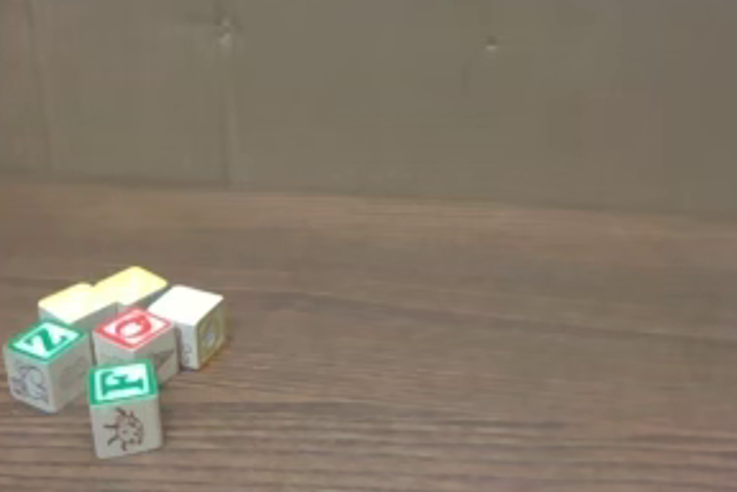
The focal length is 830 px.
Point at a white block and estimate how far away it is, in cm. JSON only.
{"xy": [47, 352], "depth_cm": 39.5}
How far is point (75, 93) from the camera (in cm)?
64.1
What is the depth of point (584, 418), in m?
0.40
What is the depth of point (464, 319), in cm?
47.7
